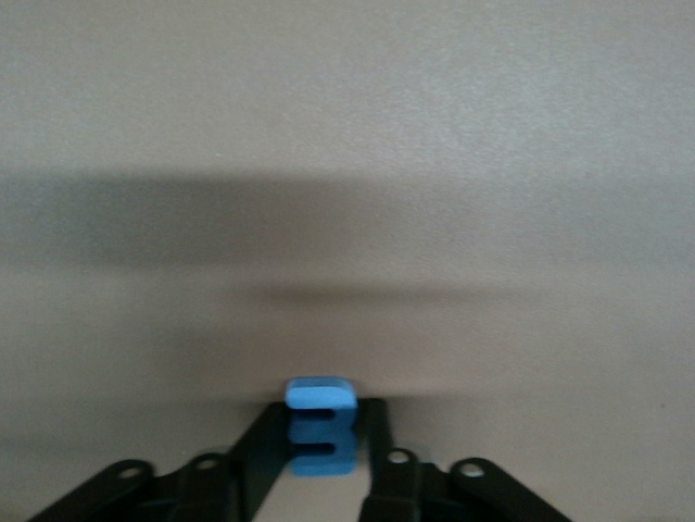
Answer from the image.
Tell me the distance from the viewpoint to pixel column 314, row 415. 15.2 cm.
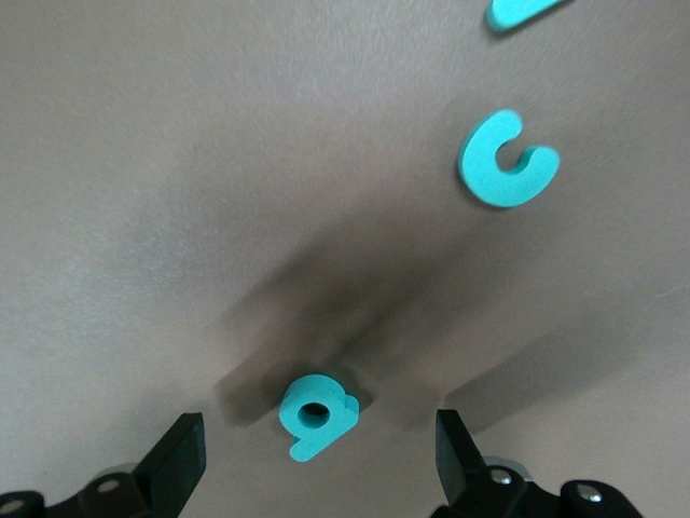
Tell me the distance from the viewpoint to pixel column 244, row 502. 17.0 cm.
